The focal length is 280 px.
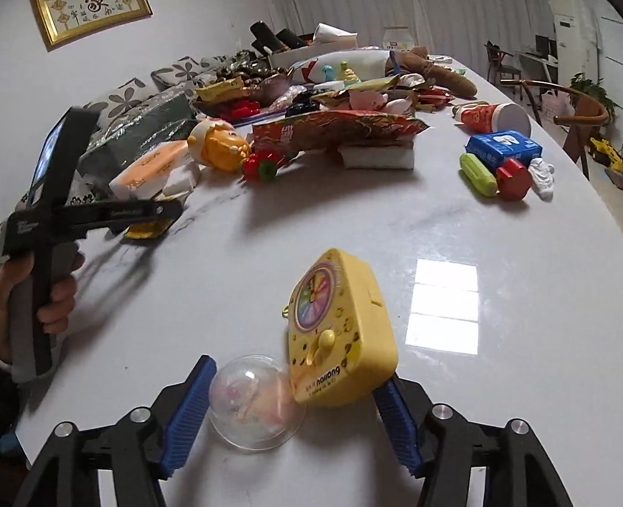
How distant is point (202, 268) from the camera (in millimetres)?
200

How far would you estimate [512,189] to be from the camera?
177mm

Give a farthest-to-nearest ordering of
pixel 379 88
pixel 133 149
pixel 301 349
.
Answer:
pixel 133 149 > pixel 379 88 > pixel 301 349

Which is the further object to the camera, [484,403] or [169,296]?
[169,296]

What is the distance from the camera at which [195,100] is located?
0.477 meters

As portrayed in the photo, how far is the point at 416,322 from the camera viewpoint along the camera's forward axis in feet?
0.439

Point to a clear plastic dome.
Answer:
(255, 404)

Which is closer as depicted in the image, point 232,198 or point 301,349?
point 301,349

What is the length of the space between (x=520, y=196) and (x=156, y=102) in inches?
81.94

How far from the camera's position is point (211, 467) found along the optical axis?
97mm

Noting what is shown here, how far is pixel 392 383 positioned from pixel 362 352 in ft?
0.069

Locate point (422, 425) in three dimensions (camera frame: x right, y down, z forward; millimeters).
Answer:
(34, 49, 67)

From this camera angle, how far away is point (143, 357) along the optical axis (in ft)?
0.494

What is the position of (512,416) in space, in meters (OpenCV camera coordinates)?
(0.092, 0.068, 0.087)

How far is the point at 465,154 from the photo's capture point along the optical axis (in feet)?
0.707

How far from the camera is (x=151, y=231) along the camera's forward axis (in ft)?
0.800

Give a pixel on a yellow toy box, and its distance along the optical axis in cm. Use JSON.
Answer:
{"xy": [341, 332], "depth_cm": 9.3}

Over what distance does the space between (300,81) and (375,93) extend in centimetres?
46.8

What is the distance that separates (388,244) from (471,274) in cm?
5.6
